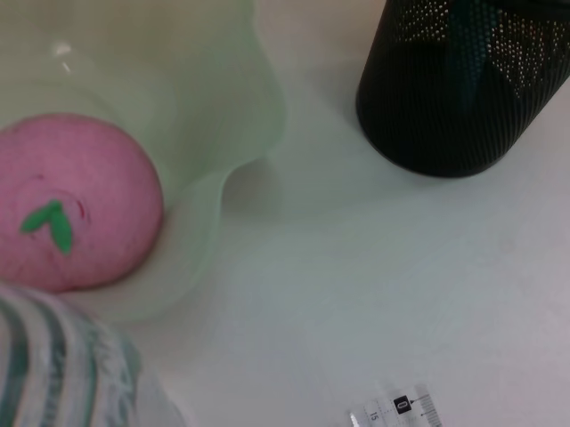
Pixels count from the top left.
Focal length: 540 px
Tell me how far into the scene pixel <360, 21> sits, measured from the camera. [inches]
11 in

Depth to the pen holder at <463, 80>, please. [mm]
204 mm

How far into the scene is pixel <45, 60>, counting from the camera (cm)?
26 cm

